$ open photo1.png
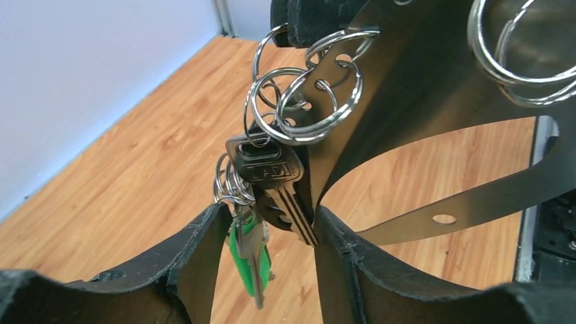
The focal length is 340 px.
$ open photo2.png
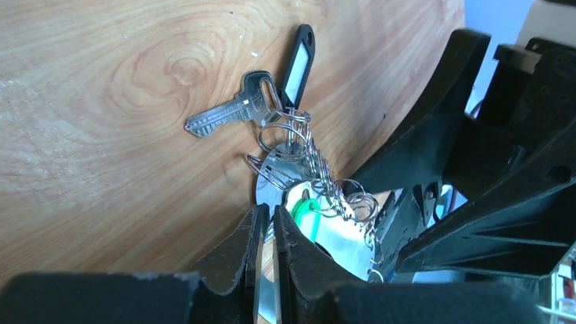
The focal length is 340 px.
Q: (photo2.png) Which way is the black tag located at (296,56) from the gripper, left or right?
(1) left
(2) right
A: (2)
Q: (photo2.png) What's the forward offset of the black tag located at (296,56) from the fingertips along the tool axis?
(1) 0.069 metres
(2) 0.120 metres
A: (1)
